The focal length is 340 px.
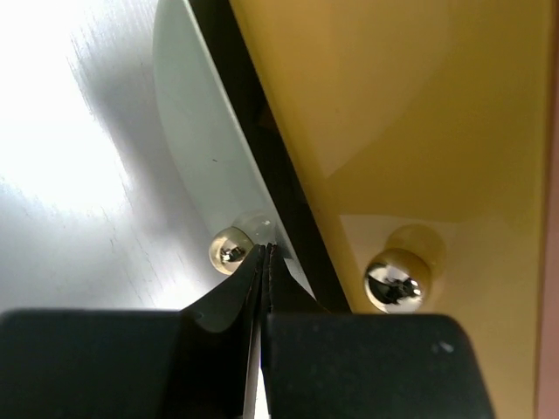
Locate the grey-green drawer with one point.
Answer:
(199,152)

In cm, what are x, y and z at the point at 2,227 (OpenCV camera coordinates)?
(-12.4, 0.6, 15.1)

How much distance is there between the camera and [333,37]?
3.36 inches

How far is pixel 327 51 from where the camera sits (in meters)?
0.089

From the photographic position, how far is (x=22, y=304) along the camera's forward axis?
161mm

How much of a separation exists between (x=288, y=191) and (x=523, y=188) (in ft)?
0.262

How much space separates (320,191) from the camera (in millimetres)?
126

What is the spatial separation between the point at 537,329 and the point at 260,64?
0.115m

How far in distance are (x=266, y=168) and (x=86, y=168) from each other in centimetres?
10.0

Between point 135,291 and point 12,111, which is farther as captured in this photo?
point 135,291

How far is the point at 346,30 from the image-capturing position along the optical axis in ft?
0.270

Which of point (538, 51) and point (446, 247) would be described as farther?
point (446, 247)

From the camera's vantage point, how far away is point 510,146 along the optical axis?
0.241ft

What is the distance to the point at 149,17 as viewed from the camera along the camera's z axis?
0.581ft

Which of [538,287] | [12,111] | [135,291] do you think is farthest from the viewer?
[135,291]

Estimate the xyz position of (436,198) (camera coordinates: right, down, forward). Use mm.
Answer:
(43, -4, 94)

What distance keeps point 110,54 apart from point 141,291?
12.9 cm

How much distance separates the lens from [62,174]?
0.163 metres
